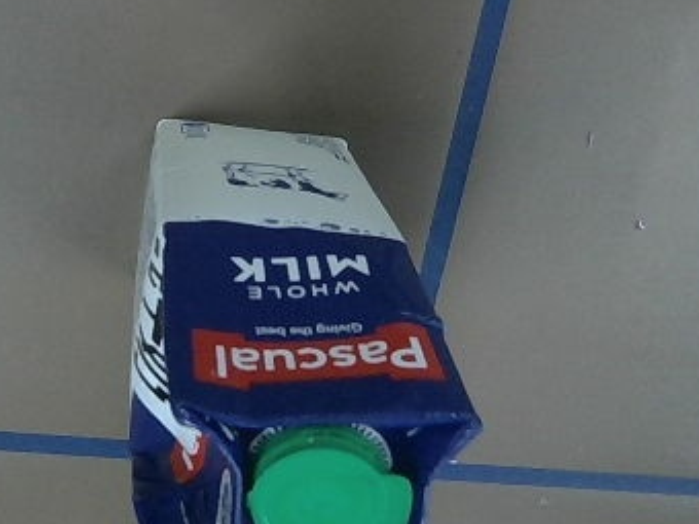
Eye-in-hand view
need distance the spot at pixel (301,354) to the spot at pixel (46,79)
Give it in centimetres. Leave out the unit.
18.2

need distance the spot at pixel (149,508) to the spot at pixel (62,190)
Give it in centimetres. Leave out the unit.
16.5

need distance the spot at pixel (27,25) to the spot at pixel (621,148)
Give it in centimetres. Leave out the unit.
23.9

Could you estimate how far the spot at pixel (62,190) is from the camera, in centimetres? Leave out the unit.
36.7

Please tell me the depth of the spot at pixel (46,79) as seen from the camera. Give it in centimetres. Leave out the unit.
34.8

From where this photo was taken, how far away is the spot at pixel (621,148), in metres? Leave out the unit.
0.402

